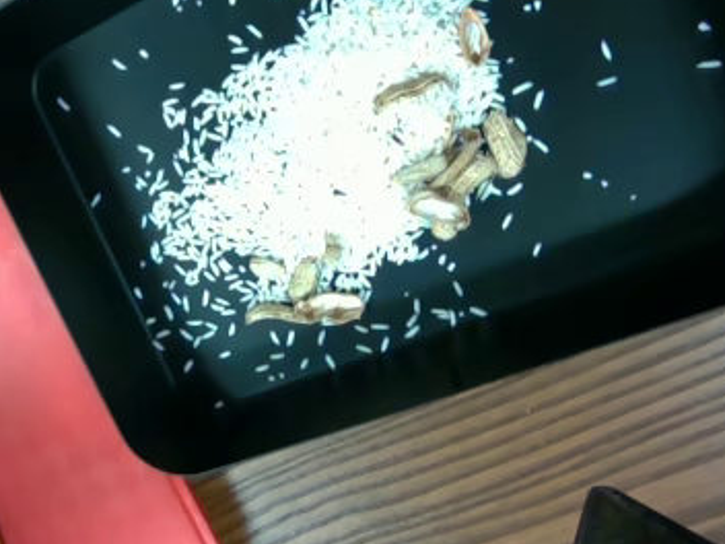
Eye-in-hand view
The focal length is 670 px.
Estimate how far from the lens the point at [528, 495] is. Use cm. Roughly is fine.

about 29 centimetres

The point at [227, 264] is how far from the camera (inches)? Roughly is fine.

about 11 inches

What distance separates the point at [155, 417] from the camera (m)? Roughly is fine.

about 0.27 metres

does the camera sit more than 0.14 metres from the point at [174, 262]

yes

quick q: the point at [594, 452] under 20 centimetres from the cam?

no

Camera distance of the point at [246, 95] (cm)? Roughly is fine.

about 25 centimetres

